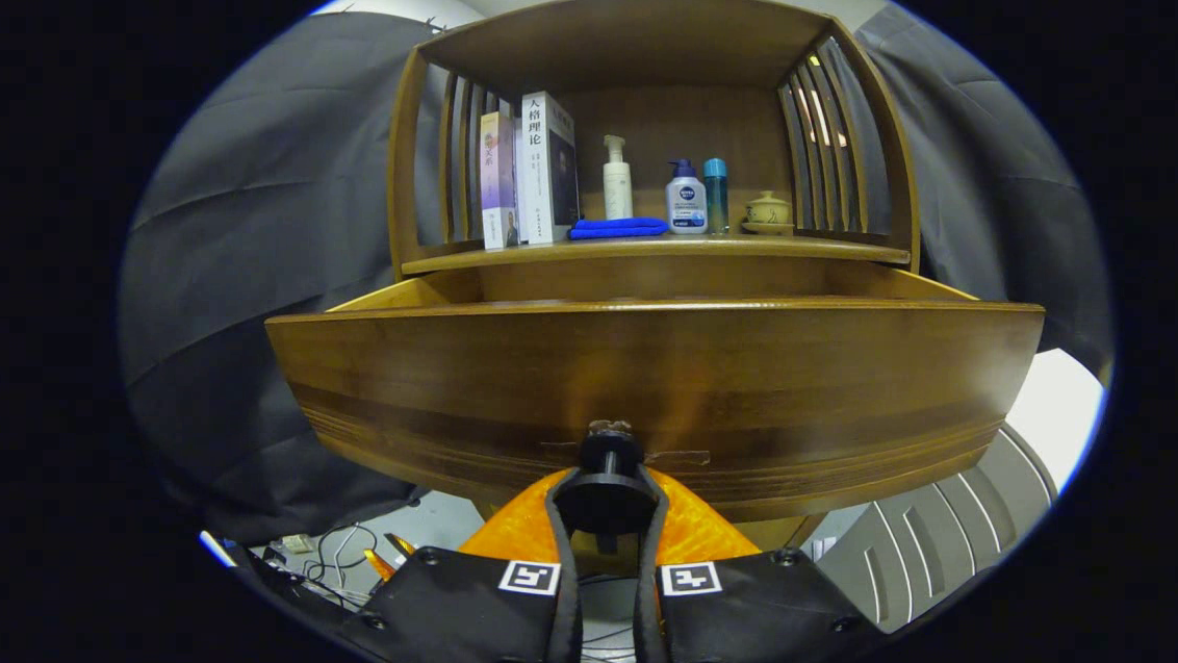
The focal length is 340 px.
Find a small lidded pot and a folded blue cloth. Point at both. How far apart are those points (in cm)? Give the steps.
Small lidded pot: pixel (768, 212), depth ≈ 46.6 cm
Folded blue cloth: pixel (617, 228), depth ≈ 45.4 cm
Offset in the image plane ≈ 24.4 cm
Depth offset = 46.6 − 45.4 = 1.2 cm
Distance = √(offset in the image plane² + depth offset²) = √(24.4² + 1.2²) = 24.4 cm
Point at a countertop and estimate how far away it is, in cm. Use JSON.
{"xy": [838, 250], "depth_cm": 25.1}
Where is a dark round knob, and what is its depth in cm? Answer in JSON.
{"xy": [609, 490], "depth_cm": 11.4}
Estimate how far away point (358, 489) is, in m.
0.768
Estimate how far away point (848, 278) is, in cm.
31.1
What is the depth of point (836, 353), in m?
0.133
